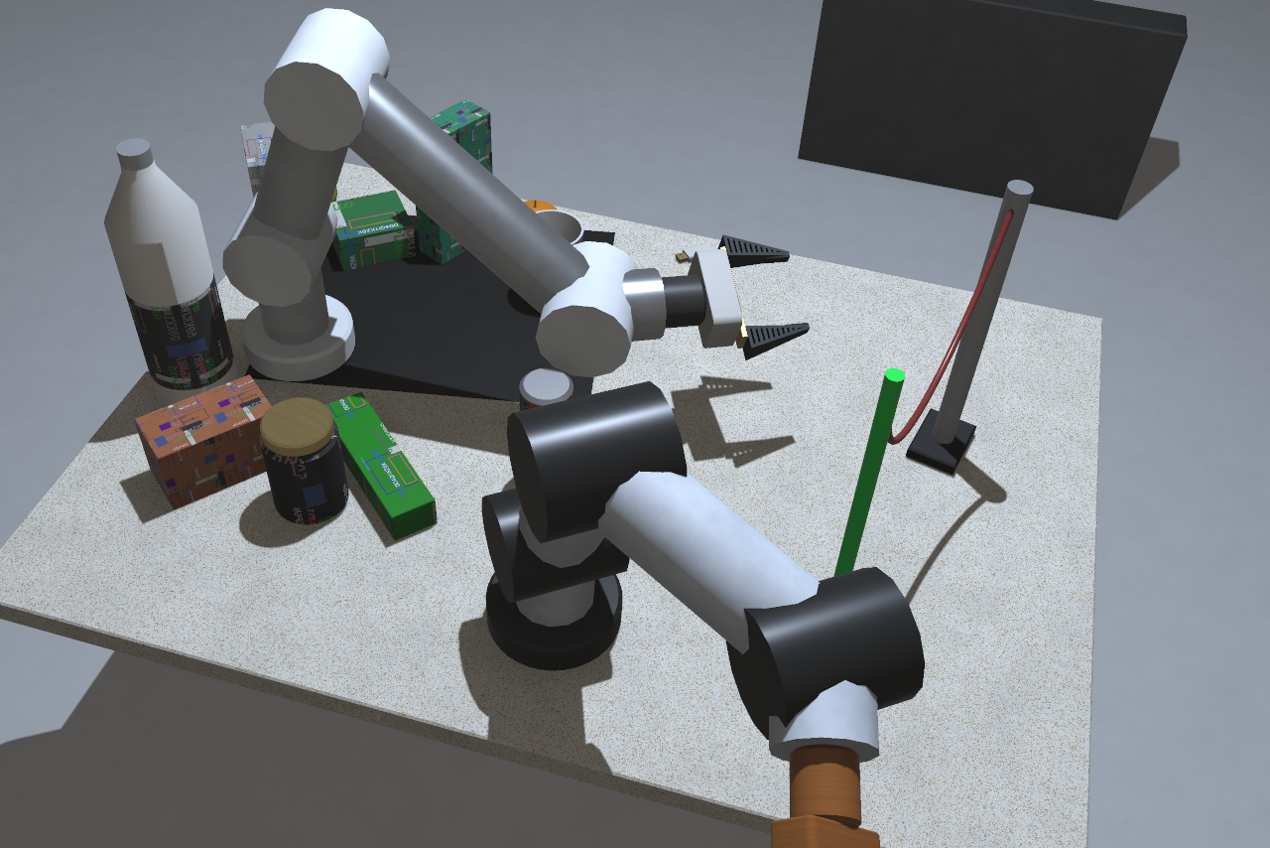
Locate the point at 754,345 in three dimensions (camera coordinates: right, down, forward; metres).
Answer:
(0.120, -0.079, 1.276)

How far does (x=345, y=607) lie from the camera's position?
1.21 metres

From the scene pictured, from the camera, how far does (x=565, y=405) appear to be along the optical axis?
35.89 inches

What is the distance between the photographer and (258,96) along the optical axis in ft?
9.83

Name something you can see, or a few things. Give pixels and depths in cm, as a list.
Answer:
- bottle [168, 279]: 124.5 cm

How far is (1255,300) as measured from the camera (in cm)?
262.7

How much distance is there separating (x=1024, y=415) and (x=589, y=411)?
71.3cm

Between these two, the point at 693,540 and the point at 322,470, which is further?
the point at 322,470

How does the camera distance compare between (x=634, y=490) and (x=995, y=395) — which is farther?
(x=995, y=395)

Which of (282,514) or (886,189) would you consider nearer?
(282,514)

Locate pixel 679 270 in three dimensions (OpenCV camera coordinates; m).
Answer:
(0.055, -0.192, 1.593)

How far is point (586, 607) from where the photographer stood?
1169mm

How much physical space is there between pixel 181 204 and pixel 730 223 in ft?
5.41

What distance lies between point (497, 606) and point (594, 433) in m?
0.34

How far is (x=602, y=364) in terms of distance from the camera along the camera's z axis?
126.4cm

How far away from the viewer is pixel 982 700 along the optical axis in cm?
116.8

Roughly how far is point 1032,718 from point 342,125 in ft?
2.74

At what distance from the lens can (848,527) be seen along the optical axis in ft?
3.38
